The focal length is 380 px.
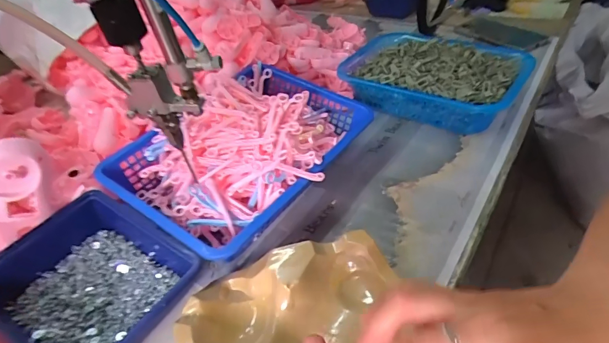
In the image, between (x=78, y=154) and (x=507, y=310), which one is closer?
(x=507, y=310)

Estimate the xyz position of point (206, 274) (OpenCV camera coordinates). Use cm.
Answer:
(-10.2, 10.8, 39.8)

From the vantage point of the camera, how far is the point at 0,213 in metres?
0.35

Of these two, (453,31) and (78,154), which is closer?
(78,154)

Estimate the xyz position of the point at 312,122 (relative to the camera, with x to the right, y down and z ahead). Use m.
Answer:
(0.010, -0.062, 0.482)

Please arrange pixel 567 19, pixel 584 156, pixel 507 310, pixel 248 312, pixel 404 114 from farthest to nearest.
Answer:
pixel 584 156, pixel 567 19, pixel 404 114, pixel 248 312, pixel 507 310

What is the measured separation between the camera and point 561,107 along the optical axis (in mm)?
1052

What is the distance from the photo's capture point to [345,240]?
356 millimetres

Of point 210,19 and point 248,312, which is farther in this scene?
point 210,19

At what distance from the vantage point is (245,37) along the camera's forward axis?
0.57 metres

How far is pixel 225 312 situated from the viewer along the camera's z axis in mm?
336

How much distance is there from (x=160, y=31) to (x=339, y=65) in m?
0.40

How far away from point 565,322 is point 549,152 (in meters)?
1.15

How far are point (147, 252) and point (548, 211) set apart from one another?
1.27 meters

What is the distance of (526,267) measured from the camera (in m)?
1.26

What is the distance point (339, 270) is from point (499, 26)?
674 millimetres

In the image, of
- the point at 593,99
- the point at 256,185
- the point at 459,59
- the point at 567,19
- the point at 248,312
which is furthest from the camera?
the point at 593,99

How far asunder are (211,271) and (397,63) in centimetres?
37.3

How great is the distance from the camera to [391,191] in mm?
460

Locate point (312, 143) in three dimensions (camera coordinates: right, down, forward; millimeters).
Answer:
(9, -33, 447)

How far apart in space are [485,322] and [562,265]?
136.0 cm

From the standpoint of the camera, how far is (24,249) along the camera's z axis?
14.48 inches

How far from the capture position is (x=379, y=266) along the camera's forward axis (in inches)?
13.24
